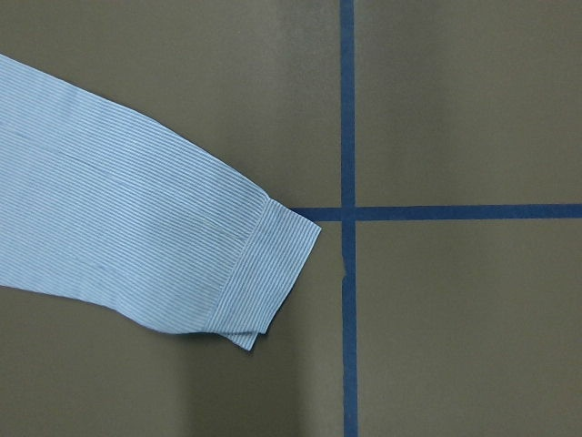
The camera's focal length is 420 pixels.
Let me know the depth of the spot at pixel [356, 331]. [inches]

approx. 11.7 in

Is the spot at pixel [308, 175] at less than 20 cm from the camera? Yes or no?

no

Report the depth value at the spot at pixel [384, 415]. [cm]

approx. 29.4 cm

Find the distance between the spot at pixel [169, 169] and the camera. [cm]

approx. 31.5 cm

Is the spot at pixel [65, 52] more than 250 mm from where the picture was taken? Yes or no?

yes

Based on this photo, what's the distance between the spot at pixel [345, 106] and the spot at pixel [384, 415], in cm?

approx. 22.1 cm

